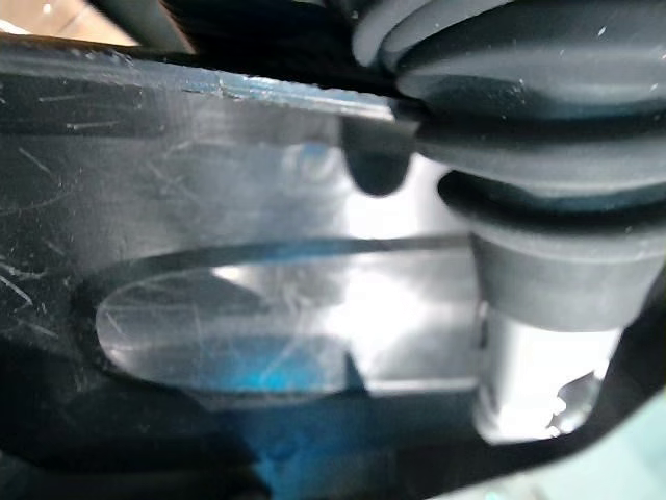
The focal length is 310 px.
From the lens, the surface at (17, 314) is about 15.1 centimetres away.
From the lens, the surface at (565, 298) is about 6.4 centimetres away.
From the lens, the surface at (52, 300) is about 15.9 centimetres away.
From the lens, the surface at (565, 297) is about 6.4 centimetres away.
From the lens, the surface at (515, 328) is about 8.6 centimetres away.
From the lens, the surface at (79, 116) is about 10.4 centimetres away.
